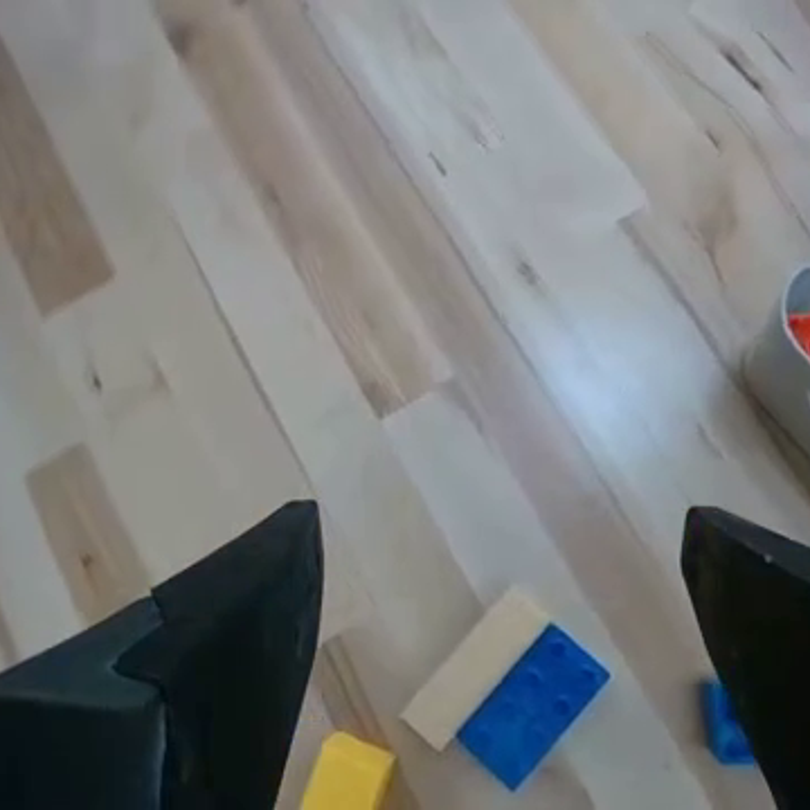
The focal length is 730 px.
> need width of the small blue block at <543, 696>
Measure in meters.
0.032 m
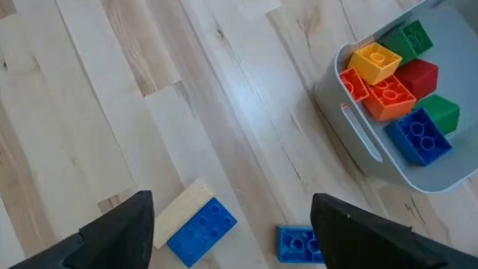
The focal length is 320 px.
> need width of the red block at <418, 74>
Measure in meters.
0.035 m
